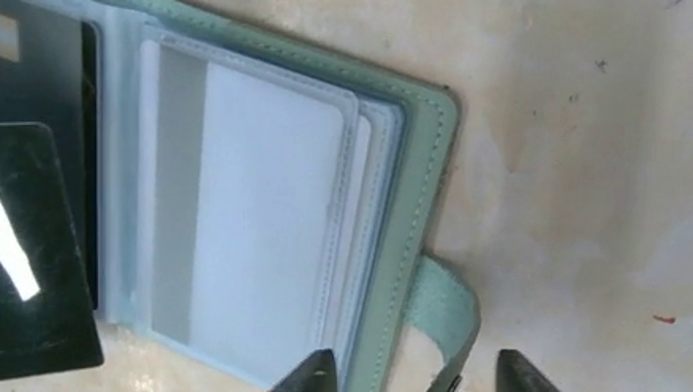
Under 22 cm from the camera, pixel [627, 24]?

yes

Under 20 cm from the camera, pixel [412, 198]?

yes

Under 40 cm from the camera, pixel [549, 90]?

yes

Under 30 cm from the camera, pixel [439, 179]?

yes

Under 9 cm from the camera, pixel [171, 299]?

no

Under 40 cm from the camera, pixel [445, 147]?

yes

